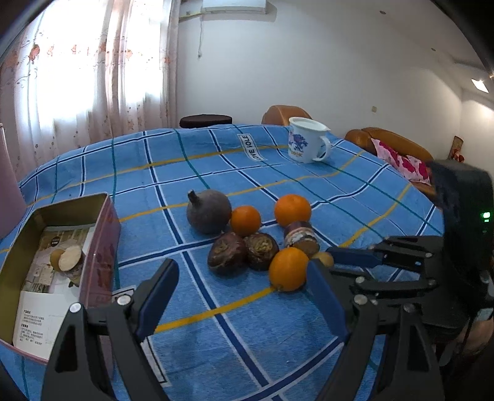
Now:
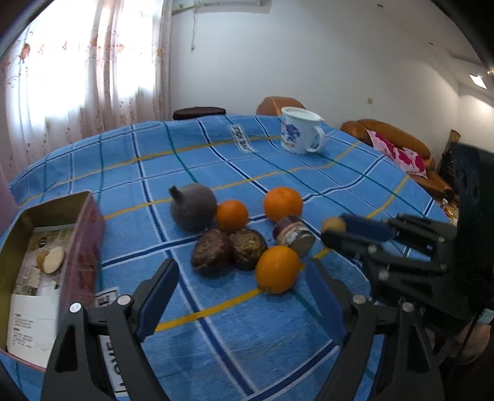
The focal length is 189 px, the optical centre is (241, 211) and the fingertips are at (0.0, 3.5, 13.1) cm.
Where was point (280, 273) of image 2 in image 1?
[291, 273]
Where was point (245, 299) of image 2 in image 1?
[259, 297]
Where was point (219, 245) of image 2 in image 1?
[236, 246]
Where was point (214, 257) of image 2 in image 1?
[231, 257]
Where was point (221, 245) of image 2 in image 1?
[238, 246]
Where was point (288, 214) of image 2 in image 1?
[297, 219]
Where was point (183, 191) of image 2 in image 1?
[200, 196]
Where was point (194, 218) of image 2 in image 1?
[211, 222]
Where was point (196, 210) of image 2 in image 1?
[212, 215]
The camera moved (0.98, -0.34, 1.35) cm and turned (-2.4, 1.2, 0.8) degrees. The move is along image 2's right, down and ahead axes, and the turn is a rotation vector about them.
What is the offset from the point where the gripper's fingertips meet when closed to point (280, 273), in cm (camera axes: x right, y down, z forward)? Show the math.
Match in image 1: (291, 273)
Lens distortion: too large to triangulate
Depth by eye ≈ 13.4 cm
Right of the camera ≈ 2.9 cm
Down from the camera ≈ 4.7 cm
From the fingertips = (right, down, depth) − fingertips = (2.9, 4.7, 13.4) − (0.0, 3.5, 13.1) = (2.9, 1.2, 0.3) cm
Would closing now pinch that exact spot? maybe
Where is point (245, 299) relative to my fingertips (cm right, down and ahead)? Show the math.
Match in image 1: (259, 297)
Lens distortion: small
Corrected for the turn = (259, 297) rotated by (2.4, -1.2, -0.8) degrees = (256, 287)
Parallax in y = 287 − 299 = -12 px
Pixels from centre = 287 − 211 = 76 px
Depth = (focal length × move down − pixels from centre × move ahead) / parallax = (189 × (-0.34) − 76 × 1.35) / (-12) = (-64.26 − 102.6) / (-12) = -166.86 / (-12) = 13.9 cm
Right of the camera ≈ 0.3 cm
Down from the camera ≈ 7.0 cm
From the fingertips = (right, down, depth) − fingertips = (0.3, 7.0, 13.9) − (0.0, 3.5, 13.1) = (0.3, 3.5, 0.8) cm
Would closing now pinch that exact spot? no
